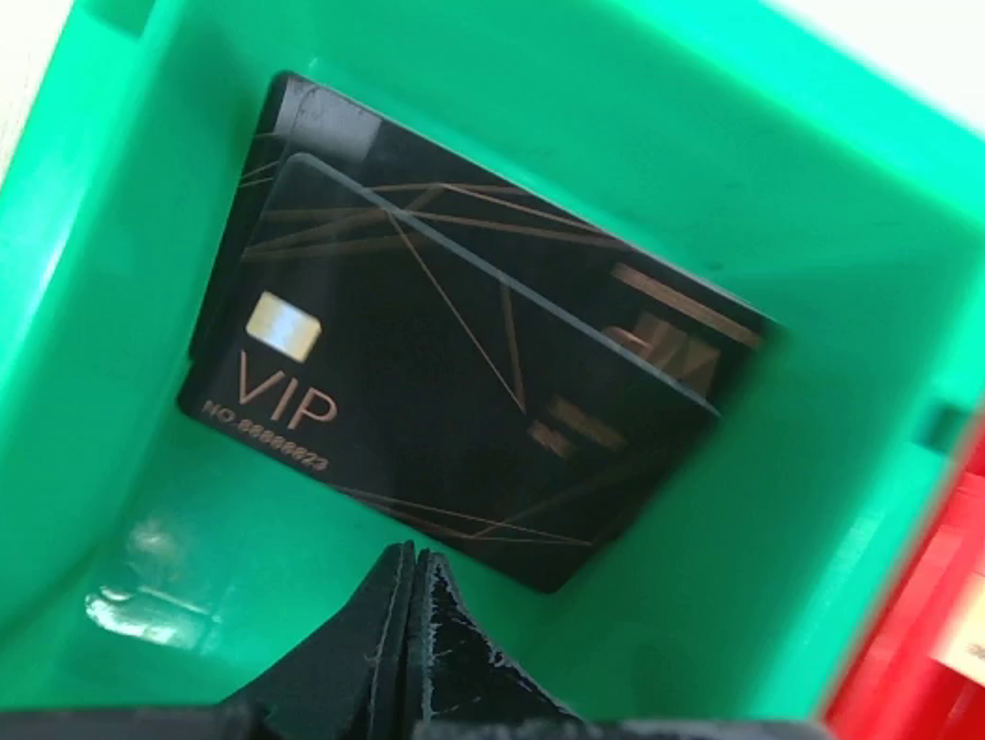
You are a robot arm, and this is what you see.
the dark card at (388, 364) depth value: 13 cm
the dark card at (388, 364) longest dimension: 9 cm
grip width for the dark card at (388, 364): 5 cm
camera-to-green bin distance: 13 cm
